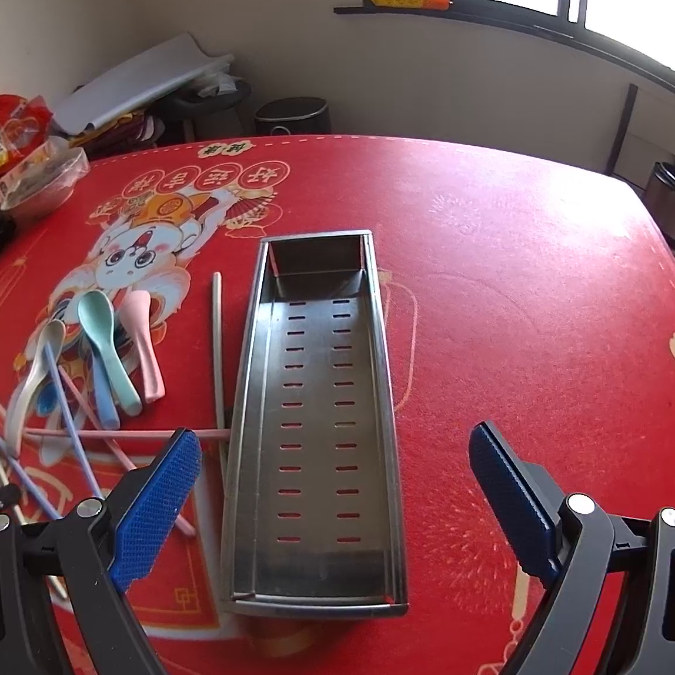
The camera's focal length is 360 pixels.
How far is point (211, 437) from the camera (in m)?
0.241
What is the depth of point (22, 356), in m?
0.304
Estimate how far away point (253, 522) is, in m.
0.204
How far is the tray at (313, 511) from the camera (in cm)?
21.0
